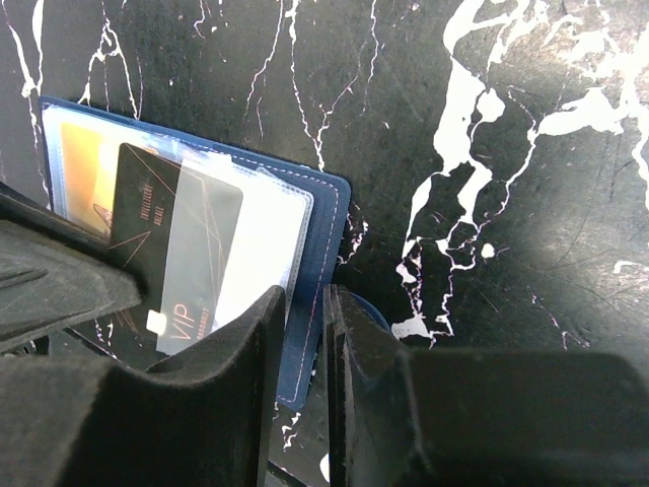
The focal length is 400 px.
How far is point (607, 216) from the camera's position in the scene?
0.109 m

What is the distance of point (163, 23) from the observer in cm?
15.3

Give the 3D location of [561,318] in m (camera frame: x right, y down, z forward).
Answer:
(0.073, 0.022, 0.122)

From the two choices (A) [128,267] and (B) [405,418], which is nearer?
(B) [405,418]

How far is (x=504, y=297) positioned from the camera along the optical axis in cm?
12.8

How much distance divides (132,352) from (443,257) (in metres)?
0.186

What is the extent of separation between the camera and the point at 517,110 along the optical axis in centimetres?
11.1

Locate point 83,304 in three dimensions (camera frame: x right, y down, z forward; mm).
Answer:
(-98, 23, 161)

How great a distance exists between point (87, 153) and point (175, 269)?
0.068 meters

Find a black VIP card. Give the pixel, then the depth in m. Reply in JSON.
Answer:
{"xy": [153, 217], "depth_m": 0.169}

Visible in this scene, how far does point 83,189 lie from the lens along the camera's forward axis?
0.186 metres

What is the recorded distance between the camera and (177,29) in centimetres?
15.1

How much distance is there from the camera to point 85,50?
174 millimetres

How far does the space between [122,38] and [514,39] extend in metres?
0.150

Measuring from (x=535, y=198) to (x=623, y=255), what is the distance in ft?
0.091

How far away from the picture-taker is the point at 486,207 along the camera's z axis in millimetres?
122

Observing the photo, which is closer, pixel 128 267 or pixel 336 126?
pixel 336 126

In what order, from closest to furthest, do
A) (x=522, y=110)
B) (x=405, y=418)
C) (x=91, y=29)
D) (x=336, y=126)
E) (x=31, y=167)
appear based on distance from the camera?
(x=405, y=418) < (x=522, y=110) < (x=336, y=126) < (x=91, y=29) < (x=31, y=167)
